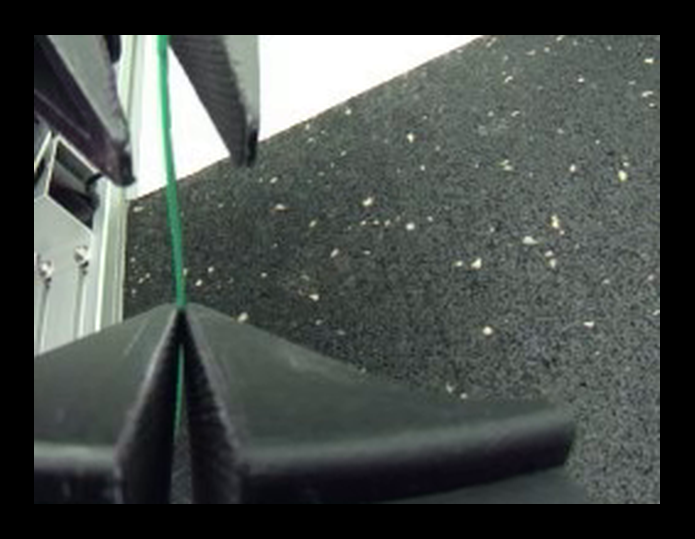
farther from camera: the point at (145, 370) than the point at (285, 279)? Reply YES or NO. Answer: NO
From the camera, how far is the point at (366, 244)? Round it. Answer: 13 inches
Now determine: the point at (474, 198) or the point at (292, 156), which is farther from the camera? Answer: the point at (292, 156)
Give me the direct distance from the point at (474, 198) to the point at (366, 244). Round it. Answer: 3 inches
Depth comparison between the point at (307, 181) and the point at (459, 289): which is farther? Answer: the point at (307, 181)
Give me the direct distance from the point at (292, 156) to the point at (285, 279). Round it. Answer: 4 inches
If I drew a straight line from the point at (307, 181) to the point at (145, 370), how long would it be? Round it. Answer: 13 inches
